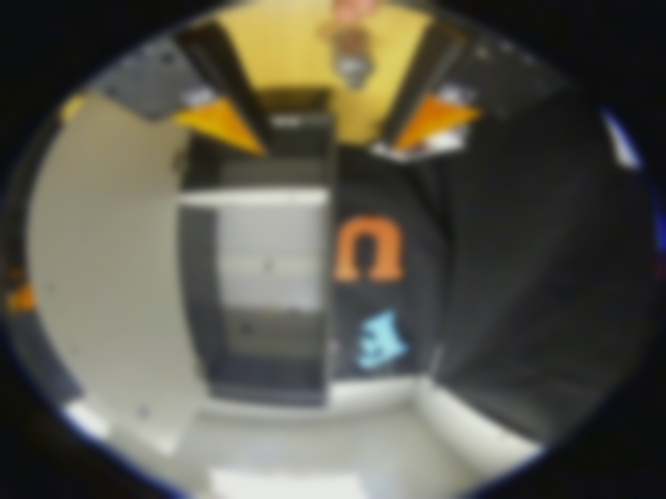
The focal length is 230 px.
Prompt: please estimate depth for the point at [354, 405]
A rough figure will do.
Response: 56 inches.

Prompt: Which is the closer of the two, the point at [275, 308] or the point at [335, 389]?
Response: The point at [275, 308].

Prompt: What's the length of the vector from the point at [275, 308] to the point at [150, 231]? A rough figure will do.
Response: 19 inches.

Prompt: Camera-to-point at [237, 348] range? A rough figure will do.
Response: 27 inches.

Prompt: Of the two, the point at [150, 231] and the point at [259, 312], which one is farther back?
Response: The point at [259, 312].

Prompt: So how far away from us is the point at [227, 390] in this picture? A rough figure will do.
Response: 17 inches.

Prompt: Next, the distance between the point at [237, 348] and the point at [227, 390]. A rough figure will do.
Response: 10 inches.

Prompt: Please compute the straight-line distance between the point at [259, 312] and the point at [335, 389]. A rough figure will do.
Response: 48 inches.

